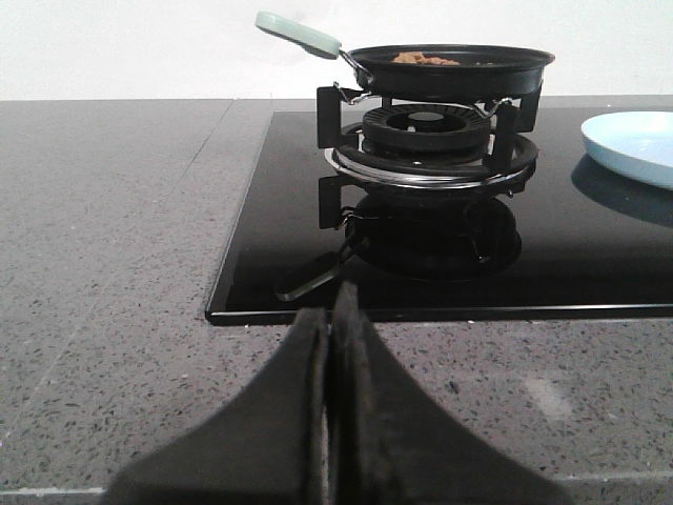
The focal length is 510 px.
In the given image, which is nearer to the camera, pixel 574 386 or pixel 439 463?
pixel 439 463

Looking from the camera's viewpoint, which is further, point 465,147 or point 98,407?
point 465,147

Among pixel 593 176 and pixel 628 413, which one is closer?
pixel 628 413

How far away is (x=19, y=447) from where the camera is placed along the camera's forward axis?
182mm

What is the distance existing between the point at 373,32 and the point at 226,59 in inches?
7.71

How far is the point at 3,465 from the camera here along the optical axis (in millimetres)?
175

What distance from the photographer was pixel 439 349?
0.227 metres

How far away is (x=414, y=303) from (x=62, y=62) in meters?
0.628

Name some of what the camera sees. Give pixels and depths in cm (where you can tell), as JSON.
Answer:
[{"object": "grey speckled counter", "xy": [116, 263], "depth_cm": 30.0}, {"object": "black frying pan", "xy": [452, 65]}, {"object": "glossy black cooktop", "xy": [590, 263]}, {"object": "pale green handle", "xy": [298, 32], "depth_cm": 36.5}, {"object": "meat", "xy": [426, 59]}]

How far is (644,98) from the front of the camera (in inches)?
27.47

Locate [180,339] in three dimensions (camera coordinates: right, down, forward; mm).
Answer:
(-72, 50, 236)

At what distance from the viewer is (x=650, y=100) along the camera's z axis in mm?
691

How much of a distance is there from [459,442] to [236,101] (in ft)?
2.198

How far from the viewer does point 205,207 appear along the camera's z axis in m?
0.371

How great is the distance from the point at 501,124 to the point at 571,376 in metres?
0.207

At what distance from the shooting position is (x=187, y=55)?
677mm

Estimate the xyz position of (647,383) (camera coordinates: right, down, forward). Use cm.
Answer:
(12.3, 6.1, 20.7)

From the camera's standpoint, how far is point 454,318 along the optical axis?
0.247 m
